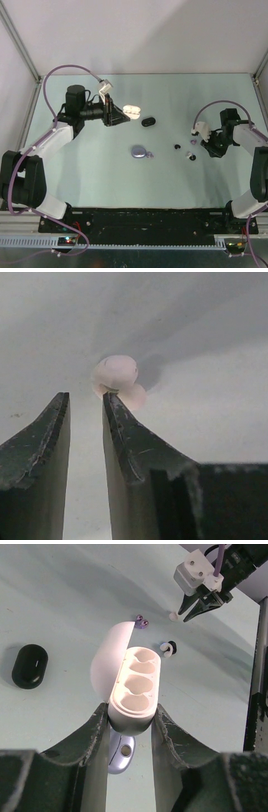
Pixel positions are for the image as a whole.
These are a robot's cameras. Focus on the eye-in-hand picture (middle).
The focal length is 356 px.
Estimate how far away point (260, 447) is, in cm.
18.3
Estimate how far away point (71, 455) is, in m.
0.184
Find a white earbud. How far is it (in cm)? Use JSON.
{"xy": [114, 374], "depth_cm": 15.8}
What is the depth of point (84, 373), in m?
0.161
